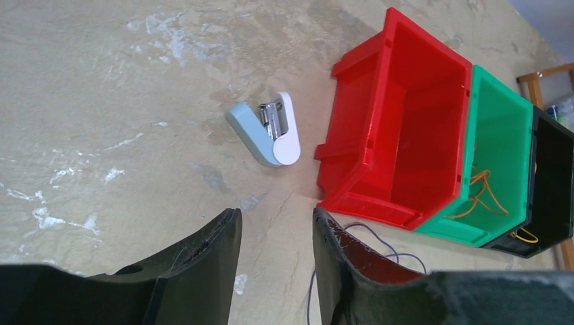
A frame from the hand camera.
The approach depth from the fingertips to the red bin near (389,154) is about 15.8 cm.
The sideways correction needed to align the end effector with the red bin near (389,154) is 12.3 cm to the right.
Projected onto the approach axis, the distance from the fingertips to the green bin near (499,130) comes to 19.7 cm.
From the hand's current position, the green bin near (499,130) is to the right.
